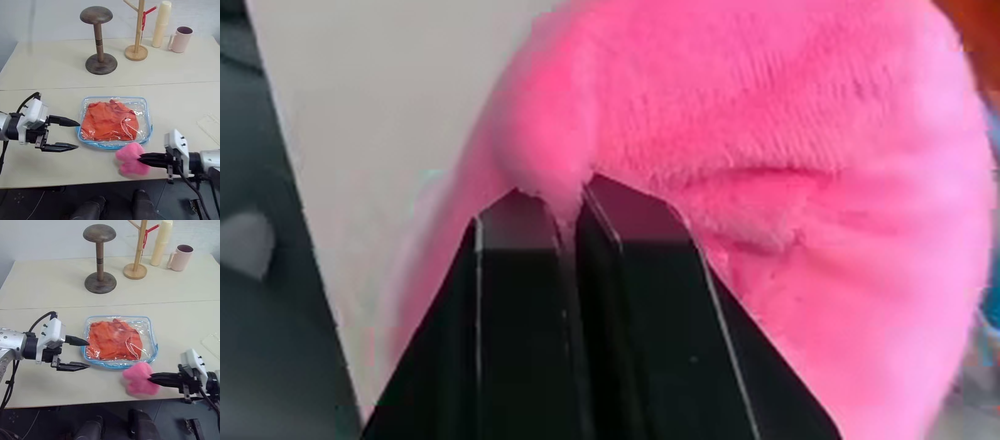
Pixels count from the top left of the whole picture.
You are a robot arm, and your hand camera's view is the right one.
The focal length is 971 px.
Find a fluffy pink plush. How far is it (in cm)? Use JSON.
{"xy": [788, 131], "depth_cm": 10.0}
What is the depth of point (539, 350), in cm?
6.7
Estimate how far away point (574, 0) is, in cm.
10.9
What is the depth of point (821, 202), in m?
0.10
